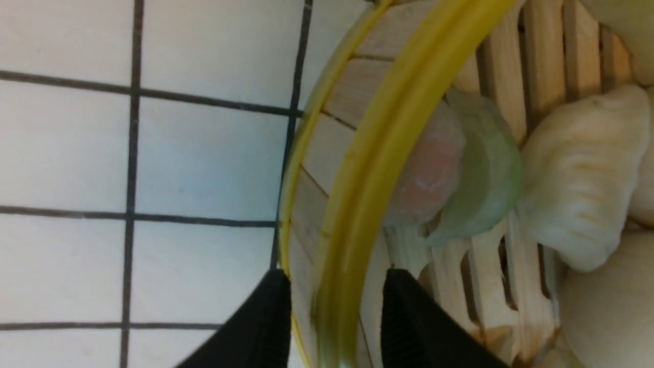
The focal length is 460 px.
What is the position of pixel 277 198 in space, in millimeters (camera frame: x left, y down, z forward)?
(17, 3, 152)

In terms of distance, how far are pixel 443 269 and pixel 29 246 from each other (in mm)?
125

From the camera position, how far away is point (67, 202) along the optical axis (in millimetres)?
136

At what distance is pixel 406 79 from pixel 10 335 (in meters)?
0.142

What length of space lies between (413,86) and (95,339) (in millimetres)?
130

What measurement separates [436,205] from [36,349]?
0.132 m

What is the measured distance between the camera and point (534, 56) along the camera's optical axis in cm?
13.2

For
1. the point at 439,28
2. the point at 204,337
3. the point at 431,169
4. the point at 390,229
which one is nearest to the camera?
the point at 439,28

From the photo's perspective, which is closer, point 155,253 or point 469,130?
point 469,130

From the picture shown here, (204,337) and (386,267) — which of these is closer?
(386,267)

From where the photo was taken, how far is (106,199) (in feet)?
0.453

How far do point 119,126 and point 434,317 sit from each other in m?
0.101

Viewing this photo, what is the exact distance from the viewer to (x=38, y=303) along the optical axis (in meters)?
0.142

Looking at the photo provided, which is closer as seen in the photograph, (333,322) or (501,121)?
(333,322)

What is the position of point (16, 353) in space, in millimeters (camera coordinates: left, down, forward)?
(98, 52, 145)

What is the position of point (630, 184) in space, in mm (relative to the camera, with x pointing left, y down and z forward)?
(-82, -1, 125)

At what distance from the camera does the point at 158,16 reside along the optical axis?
128 millimetres

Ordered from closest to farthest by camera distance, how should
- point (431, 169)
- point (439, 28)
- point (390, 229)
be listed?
point (439, 28), point (431, 169), point (390, 229)

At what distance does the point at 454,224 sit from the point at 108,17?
0.111 m

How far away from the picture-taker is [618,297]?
0.131 metres

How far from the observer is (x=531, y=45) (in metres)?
0.131

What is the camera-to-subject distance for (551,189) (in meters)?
0.131

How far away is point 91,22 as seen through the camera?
125mm
